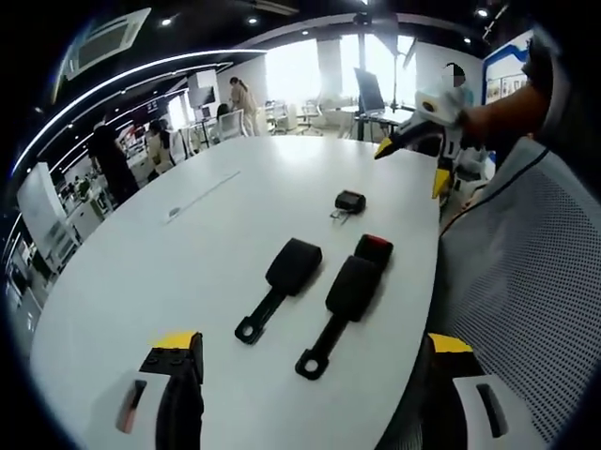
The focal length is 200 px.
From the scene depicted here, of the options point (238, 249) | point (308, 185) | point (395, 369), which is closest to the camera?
point (395, 369)

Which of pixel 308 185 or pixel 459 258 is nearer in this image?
pixel 459 258

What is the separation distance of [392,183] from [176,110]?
483.9 centimetres

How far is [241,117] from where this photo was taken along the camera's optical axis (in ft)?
8.701

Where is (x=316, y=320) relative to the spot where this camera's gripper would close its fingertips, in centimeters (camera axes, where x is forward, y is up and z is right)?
(10.8, -3.7, 0.5)

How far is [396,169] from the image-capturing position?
0.536 metres

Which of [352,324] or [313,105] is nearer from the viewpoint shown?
[352,324]

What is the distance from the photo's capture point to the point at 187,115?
3125 mm

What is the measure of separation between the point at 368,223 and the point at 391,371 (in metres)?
0.251

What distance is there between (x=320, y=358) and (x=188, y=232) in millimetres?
357

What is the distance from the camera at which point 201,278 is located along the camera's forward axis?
0.900ft

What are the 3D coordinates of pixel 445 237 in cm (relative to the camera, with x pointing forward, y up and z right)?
(29.7, 0.4, 24.1)

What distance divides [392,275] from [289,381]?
0.636ft

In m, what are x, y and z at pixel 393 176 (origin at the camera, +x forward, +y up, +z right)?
(0.496, 0.174, 0.231)

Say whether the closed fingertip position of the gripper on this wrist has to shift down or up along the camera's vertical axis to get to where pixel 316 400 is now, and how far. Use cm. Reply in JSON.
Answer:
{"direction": "down", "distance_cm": 10.4}

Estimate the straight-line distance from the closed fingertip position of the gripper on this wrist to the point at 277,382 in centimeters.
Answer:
11.3

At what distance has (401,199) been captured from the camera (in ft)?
1.339

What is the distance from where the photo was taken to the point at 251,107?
116.80 inches

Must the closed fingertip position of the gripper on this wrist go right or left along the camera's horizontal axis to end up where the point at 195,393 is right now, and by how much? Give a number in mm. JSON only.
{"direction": "left", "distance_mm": 50}

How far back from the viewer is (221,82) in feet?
12.203

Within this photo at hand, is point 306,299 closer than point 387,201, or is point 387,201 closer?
point 306,299

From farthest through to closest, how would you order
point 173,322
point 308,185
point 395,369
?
point 308,185 → point 173,322 → point 395,369

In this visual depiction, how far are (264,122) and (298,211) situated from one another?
4086 millimetres

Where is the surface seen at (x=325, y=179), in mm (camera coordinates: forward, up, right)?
(488, 153, 39)

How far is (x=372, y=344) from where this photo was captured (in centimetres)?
19.6

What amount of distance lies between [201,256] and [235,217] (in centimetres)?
11.6

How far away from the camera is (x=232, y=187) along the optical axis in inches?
19.66
